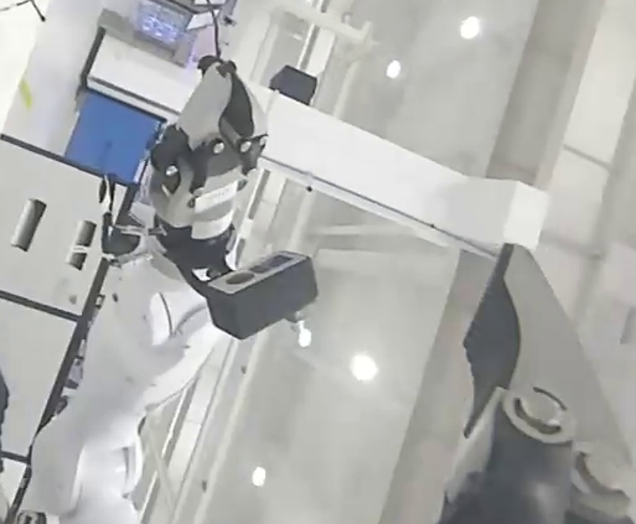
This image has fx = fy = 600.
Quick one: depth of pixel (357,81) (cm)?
611.6

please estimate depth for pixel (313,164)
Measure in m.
4.407

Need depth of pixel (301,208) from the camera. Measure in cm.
636.3

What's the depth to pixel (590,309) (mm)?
4616

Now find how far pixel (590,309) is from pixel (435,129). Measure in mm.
2018

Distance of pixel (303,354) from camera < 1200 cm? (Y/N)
Y.

